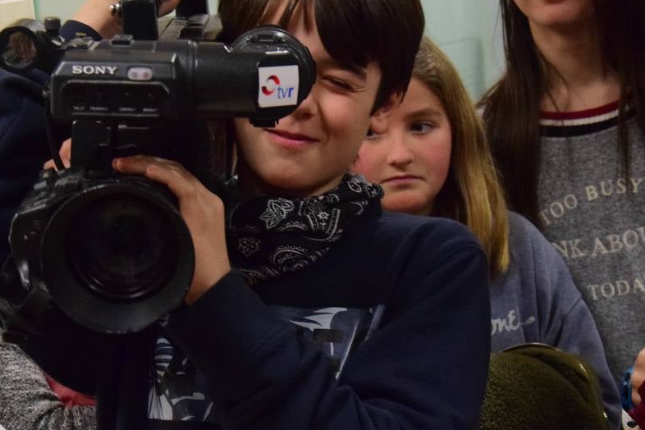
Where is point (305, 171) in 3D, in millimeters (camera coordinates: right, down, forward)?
(-16, -40, 1060)

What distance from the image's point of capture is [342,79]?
1.08 m

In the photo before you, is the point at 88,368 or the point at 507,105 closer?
the point at 88,368

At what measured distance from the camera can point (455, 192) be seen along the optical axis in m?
1.78

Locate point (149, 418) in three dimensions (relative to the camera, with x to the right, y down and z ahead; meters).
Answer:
(-0.16, 0.19, 1.06)

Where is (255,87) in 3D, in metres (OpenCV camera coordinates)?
(-0.05, -0.10, 0.86)

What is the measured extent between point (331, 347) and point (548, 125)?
3.19 ft

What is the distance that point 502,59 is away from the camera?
2259 millimetres

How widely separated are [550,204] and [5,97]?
106 centimetres

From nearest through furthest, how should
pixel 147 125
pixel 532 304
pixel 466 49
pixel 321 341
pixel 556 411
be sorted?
1. pixel 147 125
2. pixel 321 341
3. pixel 556 411
4. pixel 532 304
5. pixel 466 49

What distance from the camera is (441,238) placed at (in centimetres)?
107

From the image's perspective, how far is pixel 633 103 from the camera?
6.08 ft

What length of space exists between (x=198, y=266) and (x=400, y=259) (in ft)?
0.73

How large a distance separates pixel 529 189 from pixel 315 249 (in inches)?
34.9

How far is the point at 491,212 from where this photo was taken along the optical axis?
1.71m

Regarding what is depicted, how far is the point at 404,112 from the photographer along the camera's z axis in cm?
176

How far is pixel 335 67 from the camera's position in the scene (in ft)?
3.53

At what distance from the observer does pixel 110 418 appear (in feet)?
3.68

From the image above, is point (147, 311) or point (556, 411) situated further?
point (556, 411)

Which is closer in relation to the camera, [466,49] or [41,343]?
[41,343]

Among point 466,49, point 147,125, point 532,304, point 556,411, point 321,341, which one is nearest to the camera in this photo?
point 147,125

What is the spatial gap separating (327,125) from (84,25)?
25cm

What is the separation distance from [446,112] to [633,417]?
0.70 metres
